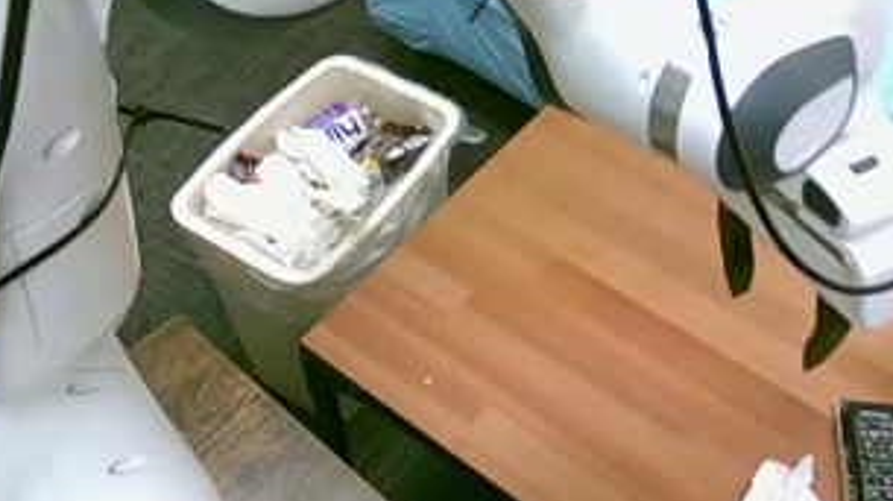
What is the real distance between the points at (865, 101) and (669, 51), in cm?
15.0
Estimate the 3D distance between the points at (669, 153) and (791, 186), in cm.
11.4
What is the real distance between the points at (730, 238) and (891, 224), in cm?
17.7
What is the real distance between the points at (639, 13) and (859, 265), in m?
0.210
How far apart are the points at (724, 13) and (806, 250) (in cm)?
21.2
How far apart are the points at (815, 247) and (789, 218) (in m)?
0.028
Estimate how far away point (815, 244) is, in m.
0.739
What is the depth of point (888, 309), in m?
0.712
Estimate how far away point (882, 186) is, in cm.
68.0
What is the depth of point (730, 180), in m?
0.616
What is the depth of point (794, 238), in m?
0.759
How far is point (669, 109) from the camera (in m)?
0.614
